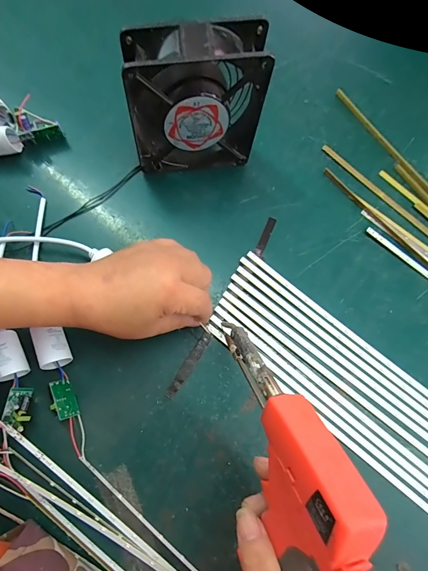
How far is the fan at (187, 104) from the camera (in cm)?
30.2
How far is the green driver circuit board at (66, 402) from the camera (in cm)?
29.5
